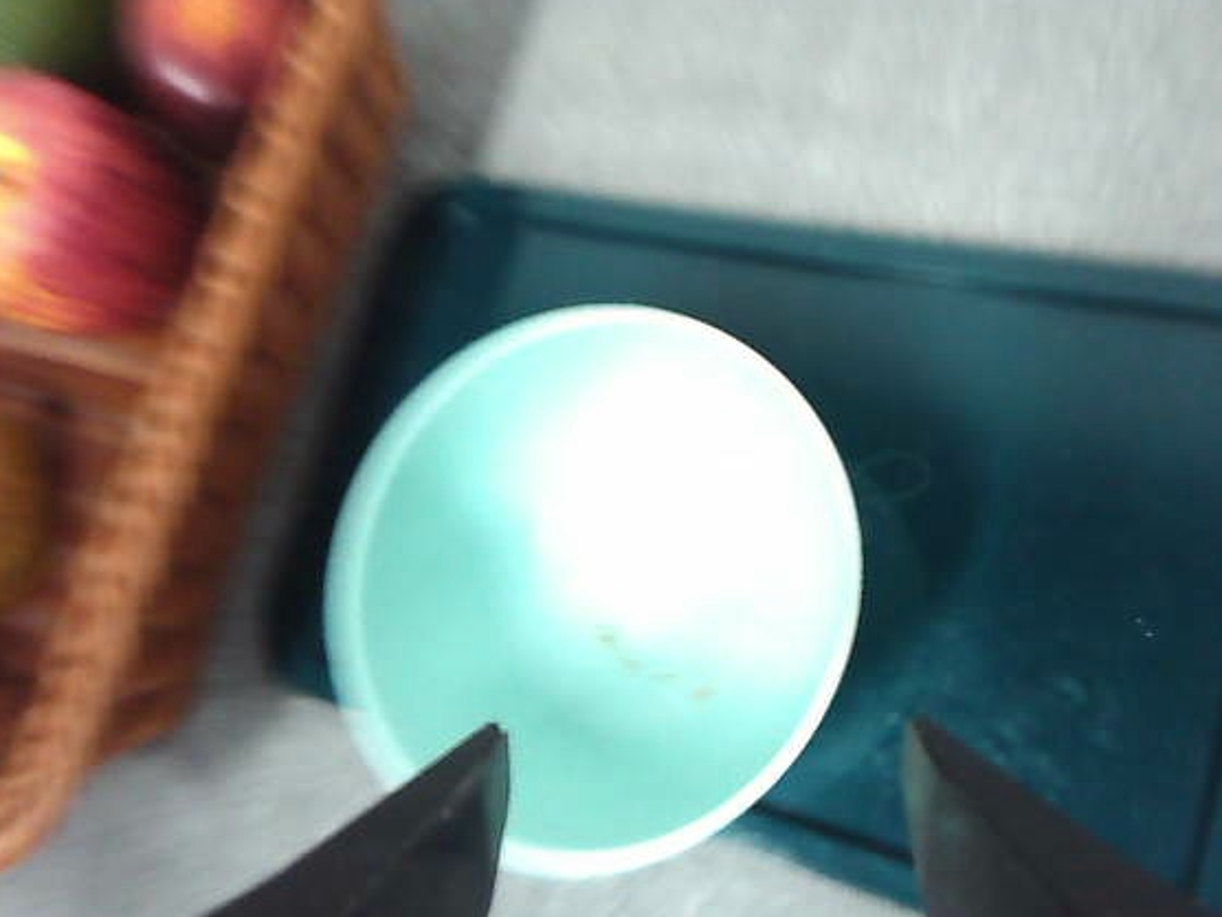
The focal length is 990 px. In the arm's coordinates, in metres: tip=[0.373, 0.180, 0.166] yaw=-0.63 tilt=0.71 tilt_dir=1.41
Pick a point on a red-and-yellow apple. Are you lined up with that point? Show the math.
Red-and-yellow apple: pixel (71, 212)
Going straight down, the gripper lands at: (888, 764)
Error right in the image: about -0.201 m
Error up in the image: about 0.141 m
Image right, in the arm's axes = (cos(yaw), sin(yaw)) = (cos(-0.63), sin(-0.63)) = (0.808, -0.589)
Image up, in the arm's axes = (-sin(yaw), cos(yaw)) = (0.589, 0.808)
Move = error right * image right + error up * image up = -0.201 * (0.808, -0.589) + 0.141 * (0.589, 0.808) = (-0.079, 0.232) m
Target = tip + move = (0.373, 0.180) + (-0.079, 0.232) = (0.294, 0.412) m
Distance to move = sqrt((-0.079)^2 + 0.232^2) = 0.245 m
Lined up (within 0.02 m)? 0.245 >= 0.02, so no
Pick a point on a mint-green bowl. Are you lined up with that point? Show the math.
Mint-green bowl: pixel (598, 583)
Going straight down, the gripper lands at: (888, 764)
Error right in the image: about -0.074 m
Error up in the image: about 0.046 m
Image right, in the arm's axes = (cos(yaw), sin(yaw)) = (cos(-0.63), sin(-0.63)) = (0.808, -0.589)
Image up, in the arm's axes = (-sin(yaw), cos(yaw)) = (0.589, 0.808)
Move = error right * image right + error up * image up = -0.074 * (0.808, -0.589) + 0.046 * (0.589, 0.808) = (-0.033, 0.081) m
Target = tip + move = (0.373, 0.180) + (-0.033, 0.081) = (0.340, 0.261) m
Distance to move = sqrt((-0.033)^2 + 0.081^2) = 0.087 m
Lined up (within 0.02 m)? 0.087 >= 0.02, so no
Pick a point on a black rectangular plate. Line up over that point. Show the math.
Black rectangular plate: pixel (1126, 544)
Going straight down, the gripper lands at: (888, 764)
Error right in the image: about 0.057 m
Error up in the image: about 0.051 m
Image right, in the arm's axes = (cos(yaw), sin(yaw)) = (cos(-0.63), sin(-0.63)) = (0.808, -0.589)
Image up, in the arm's axes = (-sin(yaw), cos(yaw)) = (0.589, 0.808)
Move = error right * image right + error up * image up = 0.057 * (0.808, -0.589) + 0.051 * (0.589, 0.808) = (0.076, 0.008) m
Target = tip + move = (0.373, 0.180) + (0.076, 0.008) = (0.449, 0.188) m
Distance to move = sqrt(0.076^2 + 0.008^2) = 0.076 m
Lined up before moving (within 0.02 m)? 0.076 >= 0.02, so no
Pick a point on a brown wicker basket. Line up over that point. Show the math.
Brown wicker basket: pixel (201, 432)
Going straight down, the gripper lands at: (888, 764)
Error right in the image: about -0.161 m
Error up in the image: about 0.080 m
Image right, in the arm's axes = (cos(yaw), sin(yaw)) = (cos(-0.63), sin(-0.63)) = (0.808, -0.589)
Image up, in the arm's axes = (-sin(yaw), cos(yaw)) = (0.589, 0.808)
Move = error right * image right + error up * image up = -0.161 * (0.808, -0.589) + 0.080 * (0.589, 0.808) = (-0.083, 0.159) m
Target = tip + move = (0.373, 0.180) + (-0.083, 0.159) = (0.290, 0.339) m
Distance to move = sqrt((-0.083)^2 + 0.159^2) = 0.179 m
Lined up before moving (within 0.02 m)? 0.179 >= 0.02, so no
